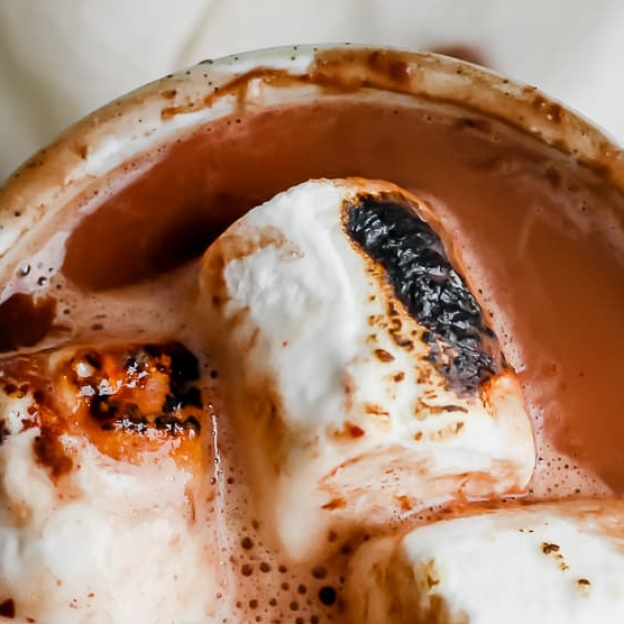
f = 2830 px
The camera is separated from the toasted marshmallow at [358, 364] by 26.6 centimeters.
The point at [149, 342] lies at roughly 27.3 centimeters from the camera.
The estimated depth of the point at [277, 139] from the camera is 28.4 centimeters.
